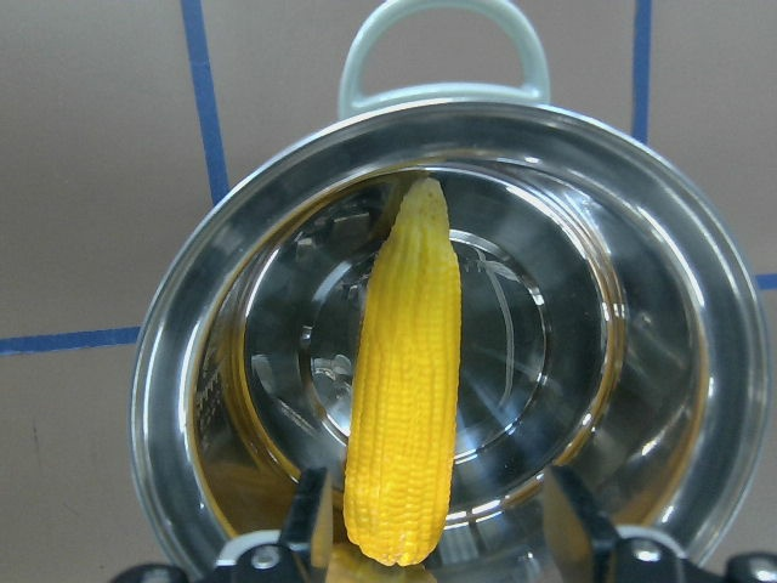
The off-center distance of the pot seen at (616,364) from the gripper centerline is 9.8cm right.
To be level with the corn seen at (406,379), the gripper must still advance 8.6cm.
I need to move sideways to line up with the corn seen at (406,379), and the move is 0.6cm left.
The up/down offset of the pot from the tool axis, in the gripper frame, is 1.0cm up.
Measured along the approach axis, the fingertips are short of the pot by 11.8cm.
